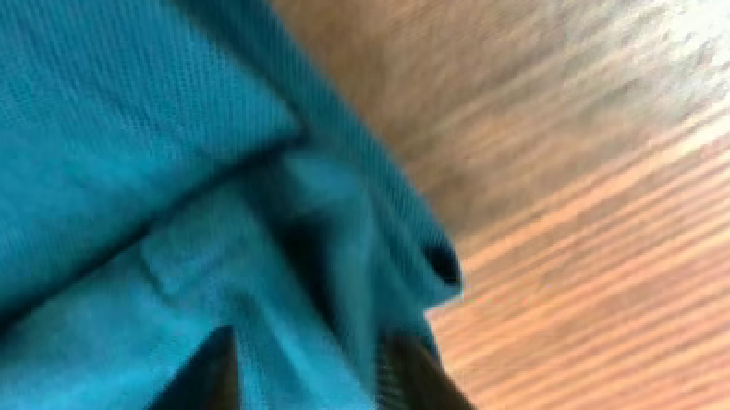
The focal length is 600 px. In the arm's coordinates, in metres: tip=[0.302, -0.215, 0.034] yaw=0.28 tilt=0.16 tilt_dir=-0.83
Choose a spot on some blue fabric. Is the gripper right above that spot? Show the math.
Blue fabric: at (65, 180)
Spot straight below the gripper: (310, 218)
Error right in the picture ≈ -0.049 m
Error up in the picture ≈ 0.007 m
Picture right, in the arm's axes = (cos(yaw), sin(yaw)) = (cos(0.28), sin(0.28)) = (0.961, 0.276)
Picture up, in the arm's axes = (-sin(yaw), cos(yaw)) = (-0.276, 0.961)
Move = error right * picture right + error up * picture up = -0.049 * (0.961, 0.276) + 0.007 * (-0.276, 0.961) = (-0.049, -0.007) m
New position = tip + move = (0.302, -0.215) + (-0.049, -0.007) = (0.253, -0.222) m
Distance to move = sqrt((-0.049)^2 + (-0.007)^2) = 0.049 m
Lined up (within 0.02 m)? 0.049 >= 0.02, so no
